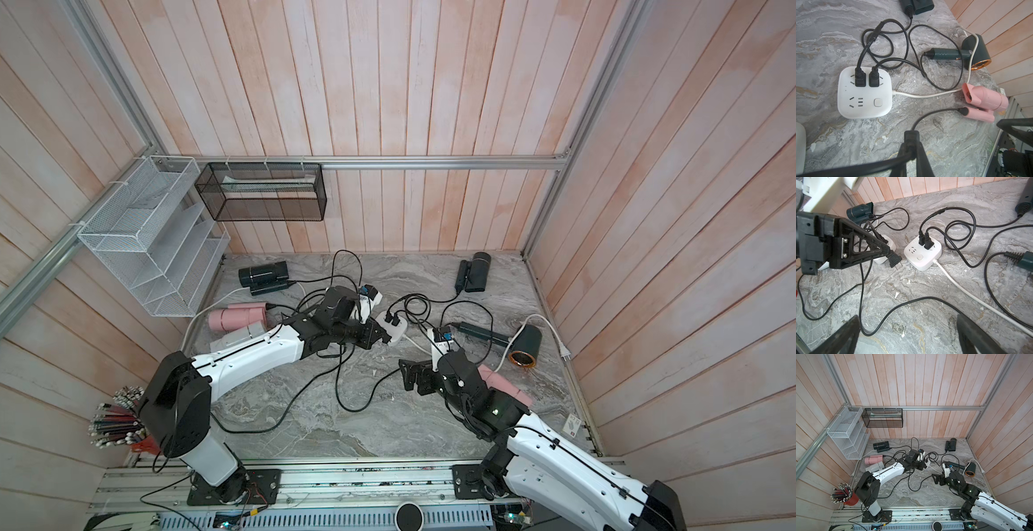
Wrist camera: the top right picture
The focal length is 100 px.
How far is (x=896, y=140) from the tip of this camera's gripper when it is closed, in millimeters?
138

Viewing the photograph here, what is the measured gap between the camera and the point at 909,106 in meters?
0.250

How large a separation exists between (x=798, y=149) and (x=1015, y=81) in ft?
2.412

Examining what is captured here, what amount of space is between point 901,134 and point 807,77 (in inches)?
8.25

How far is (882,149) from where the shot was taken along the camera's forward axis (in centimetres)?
19.9

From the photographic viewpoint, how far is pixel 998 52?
0.475 m

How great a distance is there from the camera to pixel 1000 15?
1.366 ft

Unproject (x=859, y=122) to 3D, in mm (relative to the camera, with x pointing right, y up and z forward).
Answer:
(-110, -65, 194)

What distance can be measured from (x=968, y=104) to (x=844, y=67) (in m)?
0.372

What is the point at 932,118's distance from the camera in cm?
27.0

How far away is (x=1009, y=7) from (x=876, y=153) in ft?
2.056

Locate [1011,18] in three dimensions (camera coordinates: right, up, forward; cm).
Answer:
(37.2, 25.3, 40.1)

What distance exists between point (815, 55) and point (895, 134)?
223mm

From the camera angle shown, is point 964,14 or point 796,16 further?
point 964,14

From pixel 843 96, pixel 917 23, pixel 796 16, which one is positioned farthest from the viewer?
pixel 917 23

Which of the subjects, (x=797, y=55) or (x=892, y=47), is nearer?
(x=797, y=55)

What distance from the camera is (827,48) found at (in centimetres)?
20.5

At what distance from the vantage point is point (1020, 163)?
0.956 ft

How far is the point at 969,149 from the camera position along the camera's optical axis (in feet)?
0.972

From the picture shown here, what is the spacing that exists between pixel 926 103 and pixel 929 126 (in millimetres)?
56

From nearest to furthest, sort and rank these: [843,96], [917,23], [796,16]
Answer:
[843,96]
[796,16]
[917,23]

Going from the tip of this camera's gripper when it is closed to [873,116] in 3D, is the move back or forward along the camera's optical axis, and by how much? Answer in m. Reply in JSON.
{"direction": "forward", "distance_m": 0.088}

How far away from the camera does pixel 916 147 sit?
84mm

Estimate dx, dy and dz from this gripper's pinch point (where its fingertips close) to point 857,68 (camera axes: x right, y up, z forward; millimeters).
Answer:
(-89, 82, 63)

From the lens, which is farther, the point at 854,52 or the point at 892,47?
the point at 892,47

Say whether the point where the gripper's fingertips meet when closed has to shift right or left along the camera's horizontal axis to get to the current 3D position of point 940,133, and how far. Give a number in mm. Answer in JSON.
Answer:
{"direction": "right", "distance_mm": 70}

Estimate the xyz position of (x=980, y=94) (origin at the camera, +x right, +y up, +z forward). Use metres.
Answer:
(0.198, -0.016, 0.303)
